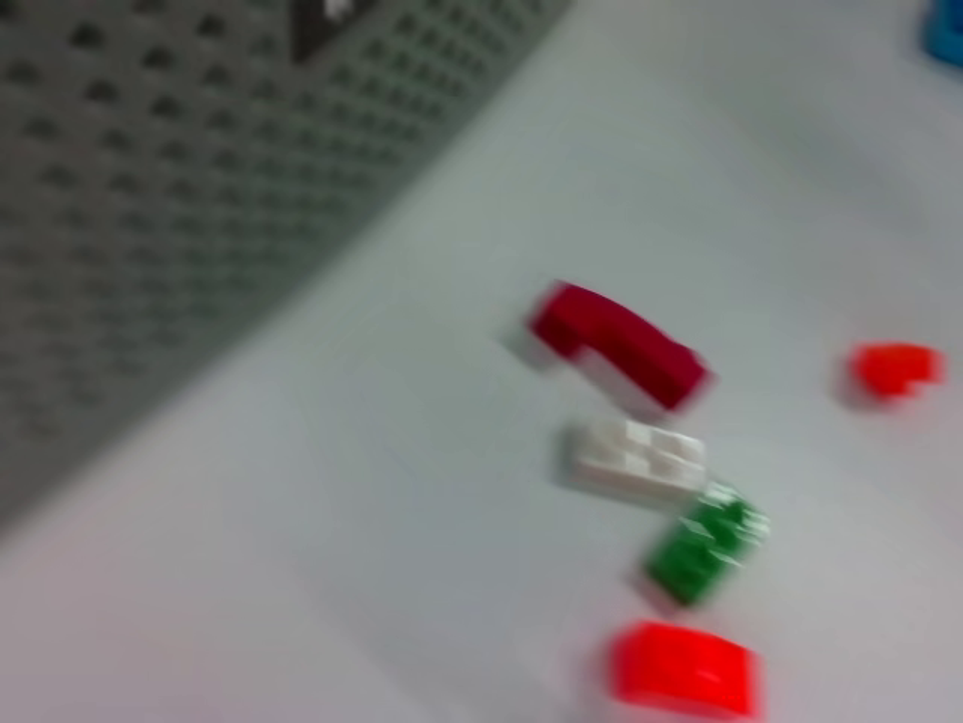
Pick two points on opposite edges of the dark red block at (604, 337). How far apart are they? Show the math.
True size ≈ 4.7 cm
Edge pixels: (543, 306), (699, 385)
Size in pixels = √((699 - 543)² + (385 - 306)²) = 175 px
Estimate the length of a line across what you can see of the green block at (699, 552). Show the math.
True size ≈ 3.3 cm
Edge pixels: (664, 593), (745, 500)
Size in pixels = √((745 - 664)² + (593 - 500)²) = 123 px
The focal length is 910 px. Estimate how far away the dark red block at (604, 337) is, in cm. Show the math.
Distance from the camera = focal length · true size / size in pixels = 910 · 4.7 / 175 = 24.4 cm
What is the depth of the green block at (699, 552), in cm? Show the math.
Distance from the camera = focal length · true size / size in pixels = 910 · 3.3 / 123 = 24.4 cm
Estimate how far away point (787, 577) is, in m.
0.244
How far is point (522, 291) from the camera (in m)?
0.267
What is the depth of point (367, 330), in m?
0.251
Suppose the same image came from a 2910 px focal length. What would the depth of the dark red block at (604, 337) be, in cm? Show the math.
Distance from the camera = focal length · true size / size in pixels = 2910 · 4.7 / 175 = 78.2 cm
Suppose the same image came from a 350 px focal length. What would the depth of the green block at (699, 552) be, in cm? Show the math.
Distance from the camera = focal length · true size / size in pixels = 350 · 3.3 / 123 = 9.4 cm
